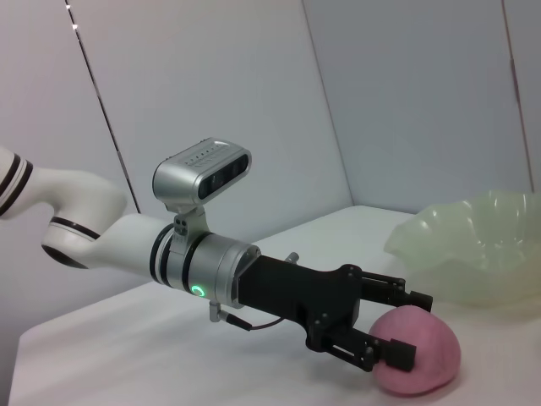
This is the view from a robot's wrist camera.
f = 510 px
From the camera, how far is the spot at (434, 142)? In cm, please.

~72.8 centimetres.

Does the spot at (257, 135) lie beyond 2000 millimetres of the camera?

Nope.

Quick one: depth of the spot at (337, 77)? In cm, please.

~89.0 centimetres.

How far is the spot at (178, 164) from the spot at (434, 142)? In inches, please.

~17.5 inches.

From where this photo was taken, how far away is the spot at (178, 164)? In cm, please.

~40.6 centimetres.

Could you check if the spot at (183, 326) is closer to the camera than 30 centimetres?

Nope.

